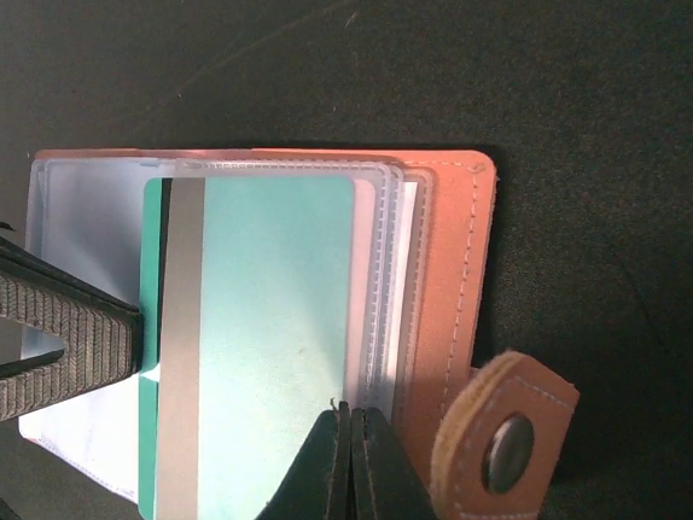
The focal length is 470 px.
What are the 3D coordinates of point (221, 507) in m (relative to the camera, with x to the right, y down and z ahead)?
(-0.030, 0.058, 0.109)

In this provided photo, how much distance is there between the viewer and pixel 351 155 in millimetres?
104

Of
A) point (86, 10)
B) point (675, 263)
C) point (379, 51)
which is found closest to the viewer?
point (675, 263)

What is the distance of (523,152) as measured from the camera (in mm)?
89

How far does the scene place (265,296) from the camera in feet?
0.339

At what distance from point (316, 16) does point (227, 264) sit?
64 mm

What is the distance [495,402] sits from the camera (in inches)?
2.42

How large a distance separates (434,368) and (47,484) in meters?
0.159

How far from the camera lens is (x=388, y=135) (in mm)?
103

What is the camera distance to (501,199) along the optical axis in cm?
9.0

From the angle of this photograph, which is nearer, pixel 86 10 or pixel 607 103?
pixel 607 103

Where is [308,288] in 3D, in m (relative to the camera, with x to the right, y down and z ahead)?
(-0.008, 0.006, 0.099)

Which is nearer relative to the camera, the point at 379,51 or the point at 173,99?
the point at 379,51

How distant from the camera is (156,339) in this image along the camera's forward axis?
116mm

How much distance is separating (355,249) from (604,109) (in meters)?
0.051

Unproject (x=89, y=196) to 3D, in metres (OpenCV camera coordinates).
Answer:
(-0.079, -0.020, 0.143)

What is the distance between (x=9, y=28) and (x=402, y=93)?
189 millimetres

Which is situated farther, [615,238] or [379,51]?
[379,51]

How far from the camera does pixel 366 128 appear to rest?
0.347ft

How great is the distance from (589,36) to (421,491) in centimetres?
8.0

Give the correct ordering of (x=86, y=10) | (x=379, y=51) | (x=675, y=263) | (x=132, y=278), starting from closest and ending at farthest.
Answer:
(x=675, y=263), (x=379, y=51), (x=132, y=278), (x=86, y=10)

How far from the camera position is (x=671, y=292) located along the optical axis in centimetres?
7.6

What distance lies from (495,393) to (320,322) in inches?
1.75
